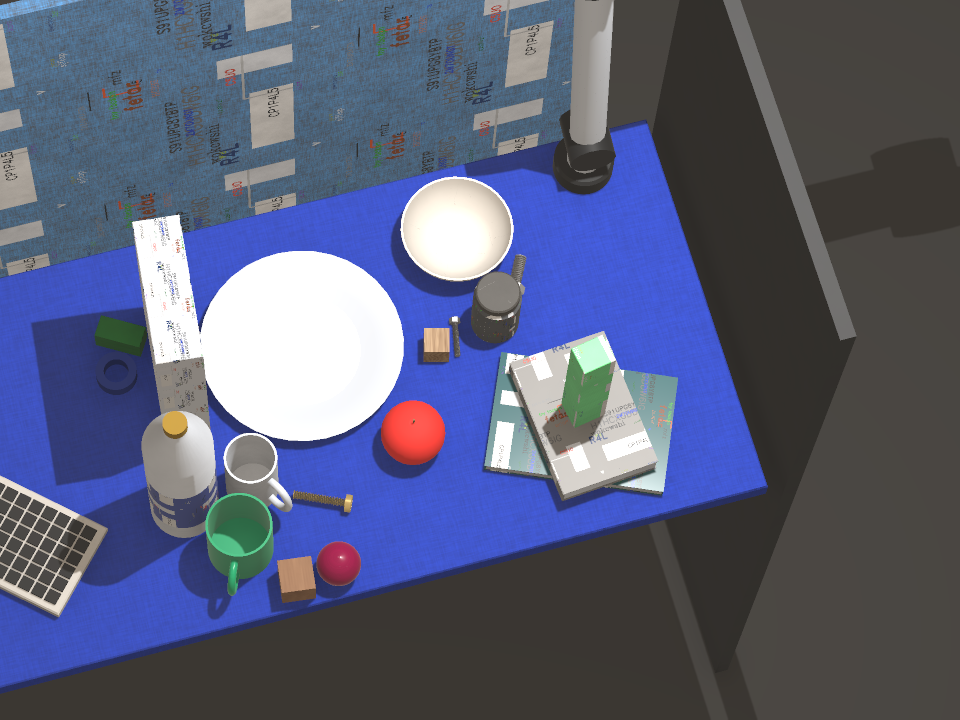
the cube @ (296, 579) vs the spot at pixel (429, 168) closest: The cube @ (296, 579)
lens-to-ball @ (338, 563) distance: 4.39 metres
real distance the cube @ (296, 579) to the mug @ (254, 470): 0.17 metres
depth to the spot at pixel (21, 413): 4.50 metres
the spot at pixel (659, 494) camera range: 4.49 metres
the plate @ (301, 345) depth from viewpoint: 4.55 metres
